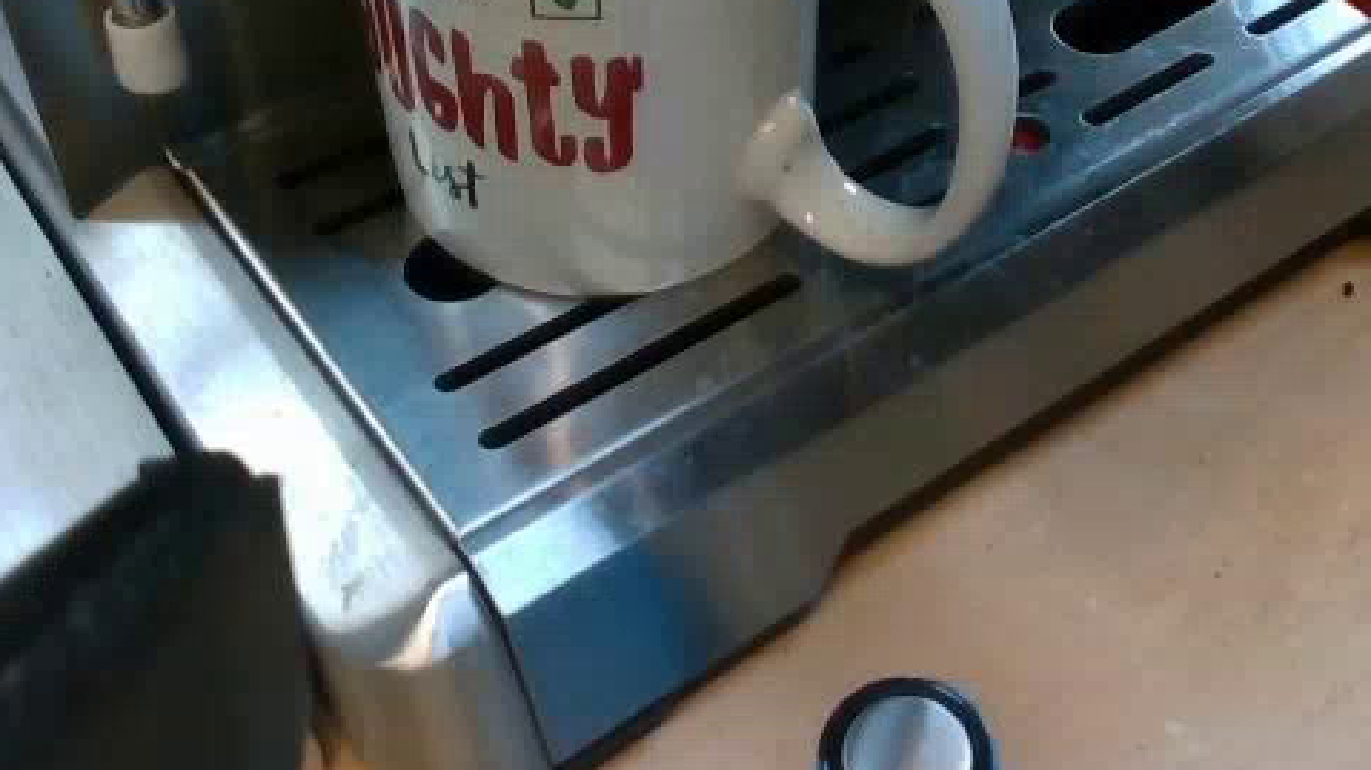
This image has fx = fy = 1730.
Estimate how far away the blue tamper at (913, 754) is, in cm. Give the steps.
Actual size ≈ 2.4 cm
Edges: (817, 754), (991, 754)
Size in the image = 991 - 817 = 174 px
Depth = focal length · actual size / size in the image = 1730 · 2.4 / 174 = 23.9 cm
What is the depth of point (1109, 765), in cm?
31.2
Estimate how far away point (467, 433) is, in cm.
29.1
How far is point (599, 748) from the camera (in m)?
0.311
